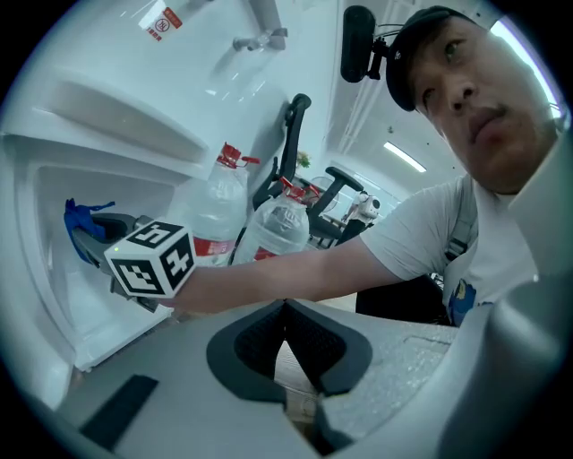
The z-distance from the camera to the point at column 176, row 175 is 204 millimetres.
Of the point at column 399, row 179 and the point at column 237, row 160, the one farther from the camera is the point at column 399, row 179.
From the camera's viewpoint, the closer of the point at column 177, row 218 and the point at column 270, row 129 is the point at column 177, row 218.
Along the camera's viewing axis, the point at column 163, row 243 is 105 millimetres out.
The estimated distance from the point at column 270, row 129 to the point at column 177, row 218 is 745 millimetres.
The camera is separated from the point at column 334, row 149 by 2430 millimetres.
